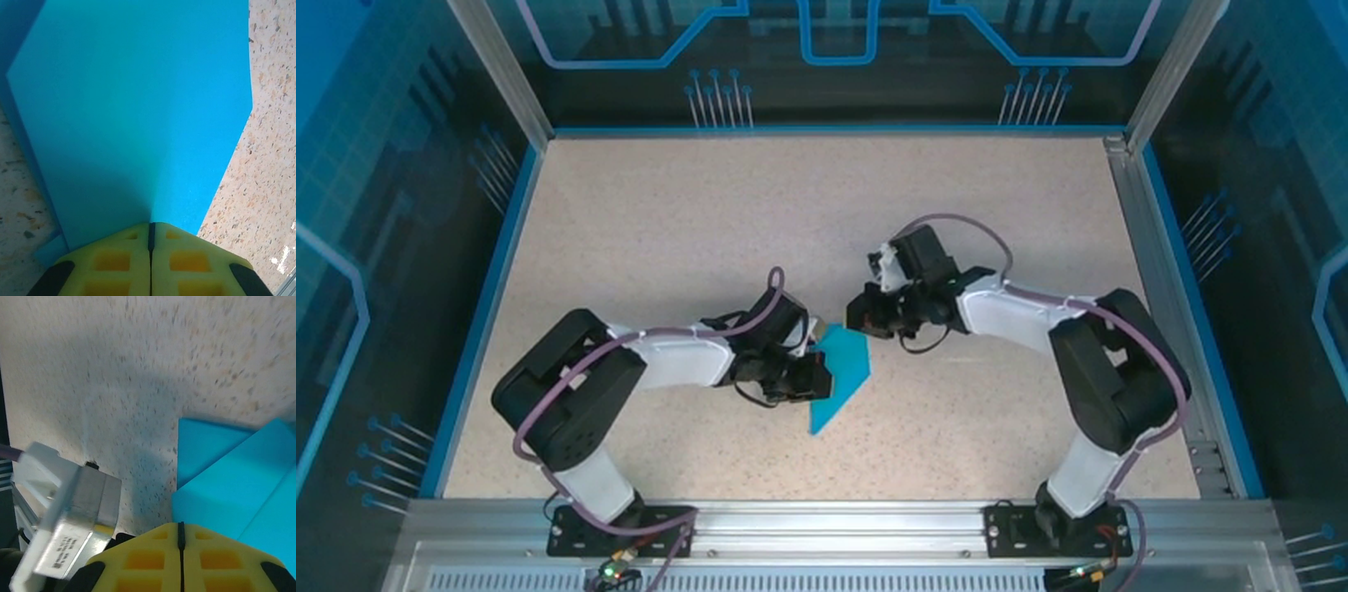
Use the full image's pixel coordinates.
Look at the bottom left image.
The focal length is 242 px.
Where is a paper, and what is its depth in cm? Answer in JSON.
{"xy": [258, 481], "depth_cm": 12.8}
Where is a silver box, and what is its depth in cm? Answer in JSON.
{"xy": [67, 524], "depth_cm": 10.1}
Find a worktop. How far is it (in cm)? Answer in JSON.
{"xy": [165, 357], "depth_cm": 16.6}
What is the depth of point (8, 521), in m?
0.642
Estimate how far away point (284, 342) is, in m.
0.111
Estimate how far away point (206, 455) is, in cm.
15.4
